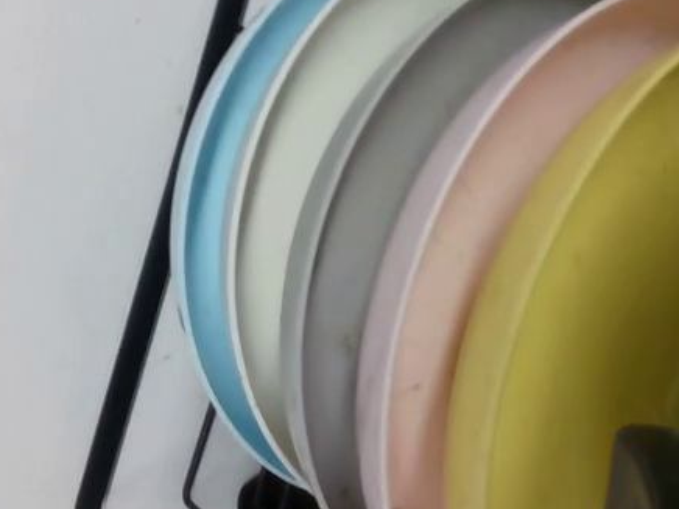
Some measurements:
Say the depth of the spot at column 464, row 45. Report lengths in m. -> 0.242
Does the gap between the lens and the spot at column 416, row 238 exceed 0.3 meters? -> no
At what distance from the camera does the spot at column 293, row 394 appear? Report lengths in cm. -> 24.5
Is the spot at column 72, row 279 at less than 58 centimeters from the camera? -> yes
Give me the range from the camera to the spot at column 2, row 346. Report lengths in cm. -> 38.2
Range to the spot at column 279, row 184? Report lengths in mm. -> 267
